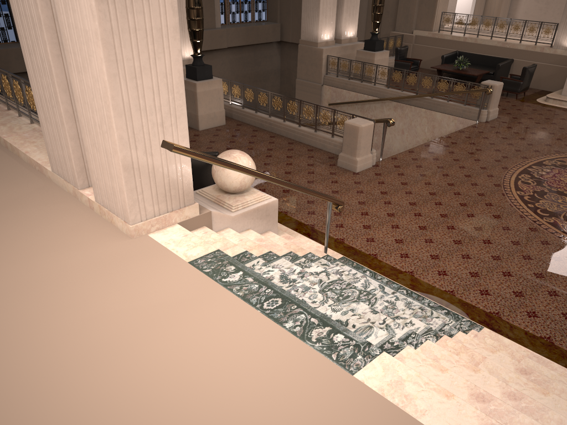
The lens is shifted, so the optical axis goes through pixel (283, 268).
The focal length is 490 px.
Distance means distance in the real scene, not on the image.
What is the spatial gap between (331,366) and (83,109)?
307cm

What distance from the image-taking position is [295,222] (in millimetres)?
6897

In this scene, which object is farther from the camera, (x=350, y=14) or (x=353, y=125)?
(x=350, y=14)

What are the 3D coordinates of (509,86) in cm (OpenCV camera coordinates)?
(612, -494, 1319)

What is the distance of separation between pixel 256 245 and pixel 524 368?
104 inches

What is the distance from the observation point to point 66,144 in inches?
190

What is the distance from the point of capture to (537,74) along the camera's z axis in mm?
14211

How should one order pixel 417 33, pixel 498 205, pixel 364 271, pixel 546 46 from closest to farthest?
pixel 364 271, pixel 498 205, pixel 546 46, pixel 417 33

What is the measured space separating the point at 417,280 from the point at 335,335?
8.70 feet

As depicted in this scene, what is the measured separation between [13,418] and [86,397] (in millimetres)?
388

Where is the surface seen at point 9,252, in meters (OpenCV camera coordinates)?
(-2.36, -0.14, 4.21)

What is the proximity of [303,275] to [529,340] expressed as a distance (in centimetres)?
239

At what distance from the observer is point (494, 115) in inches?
453

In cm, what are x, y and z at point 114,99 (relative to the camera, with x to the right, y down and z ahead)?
(-133, -133, 383)

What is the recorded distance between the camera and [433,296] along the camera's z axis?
17.9ft

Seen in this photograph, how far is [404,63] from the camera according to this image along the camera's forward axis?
591 inches

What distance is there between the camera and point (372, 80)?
45.0 feet

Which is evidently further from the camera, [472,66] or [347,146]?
[472,66]

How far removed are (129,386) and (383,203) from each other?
5.44 meters

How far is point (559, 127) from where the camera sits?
11.1 meters

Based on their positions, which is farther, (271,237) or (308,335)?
(271,237)

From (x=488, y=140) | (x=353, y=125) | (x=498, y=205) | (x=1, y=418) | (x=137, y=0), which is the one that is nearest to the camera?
(x=1, y=418)

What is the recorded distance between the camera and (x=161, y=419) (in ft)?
9.01
